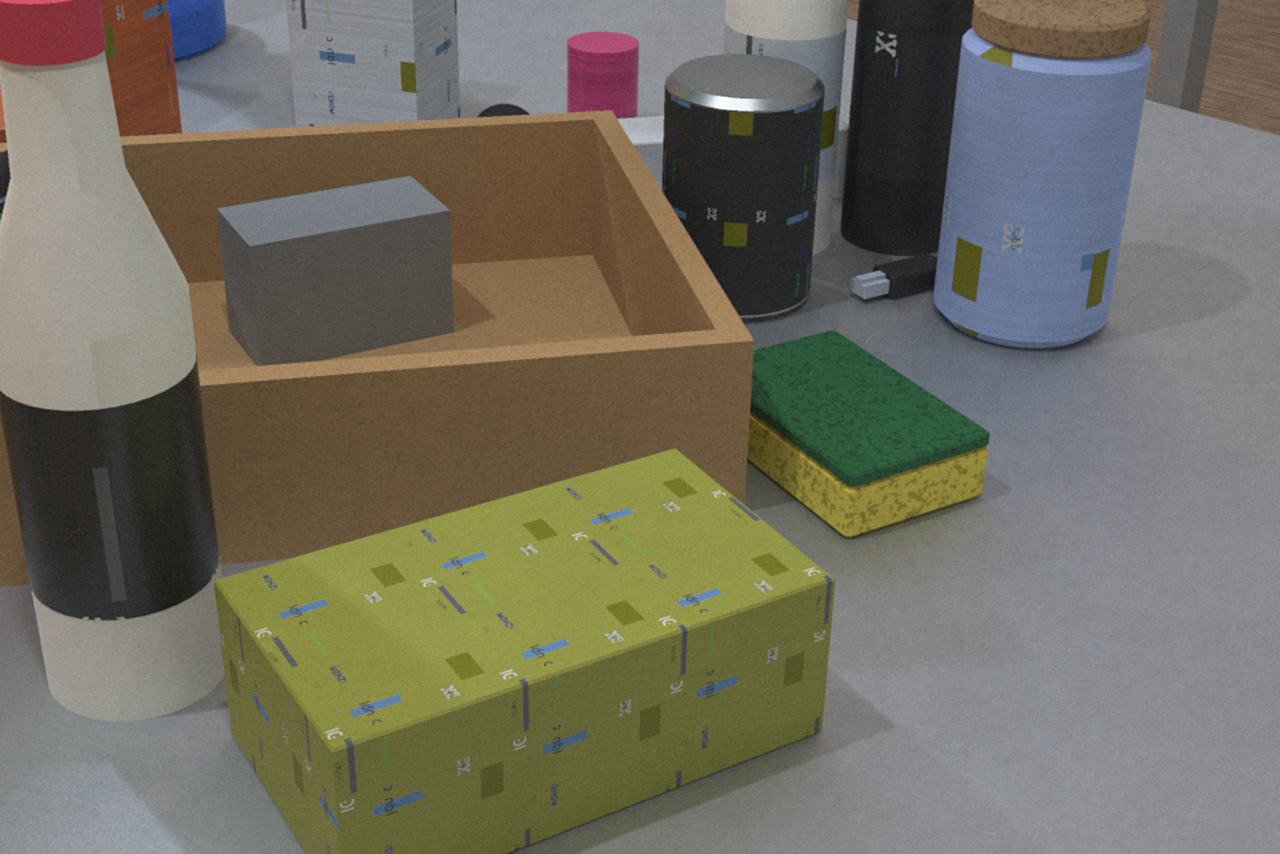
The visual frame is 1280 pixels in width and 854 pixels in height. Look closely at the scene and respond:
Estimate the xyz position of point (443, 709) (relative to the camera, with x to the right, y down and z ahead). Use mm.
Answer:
(-54, 78, 488)

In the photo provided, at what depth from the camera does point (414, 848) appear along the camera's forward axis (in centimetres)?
50.4

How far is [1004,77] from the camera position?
2.522 ft

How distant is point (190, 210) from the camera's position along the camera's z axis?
84.6 cm

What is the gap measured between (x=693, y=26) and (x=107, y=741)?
0.825 m

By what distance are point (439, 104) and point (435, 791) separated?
630mm

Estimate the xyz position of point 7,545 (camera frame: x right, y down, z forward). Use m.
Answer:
(-0.226, 0.042, 0.633)

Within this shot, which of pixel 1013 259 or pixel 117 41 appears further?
pixel 117 41

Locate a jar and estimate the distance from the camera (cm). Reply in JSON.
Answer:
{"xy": [1041, 167], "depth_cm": 77.8}

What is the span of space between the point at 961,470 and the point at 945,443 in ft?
0.050

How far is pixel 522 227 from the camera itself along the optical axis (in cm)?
88.7

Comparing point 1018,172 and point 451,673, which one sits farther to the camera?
point 1018,172

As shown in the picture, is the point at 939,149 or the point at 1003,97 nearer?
the point at 1003,97

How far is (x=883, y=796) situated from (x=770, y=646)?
0.059 metres

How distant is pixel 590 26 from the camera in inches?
49.63

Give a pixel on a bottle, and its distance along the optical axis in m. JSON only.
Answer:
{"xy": [99, 390], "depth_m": 0.518}

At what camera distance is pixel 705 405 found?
2.192ft

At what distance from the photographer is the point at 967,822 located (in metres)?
0.542

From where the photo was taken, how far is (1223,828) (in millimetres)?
542
